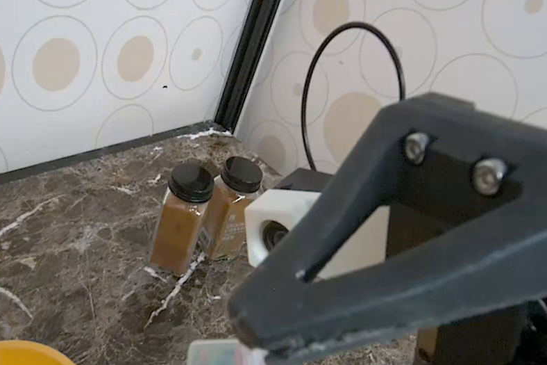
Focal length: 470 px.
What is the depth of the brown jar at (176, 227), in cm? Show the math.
Real size ≈ 11.0 cm
Opposite edges: (164, 268), (197, 163)
Size in pixels = √((197 − 164)² + (268 − 163)²) = 110 px
Depth = focal length × real size ÷ size in pixels = 470 × 11.0 ÷ 110 = 47.0 cm
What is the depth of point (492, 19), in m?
0.54
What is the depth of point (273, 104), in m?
0.77
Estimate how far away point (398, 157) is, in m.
0.13
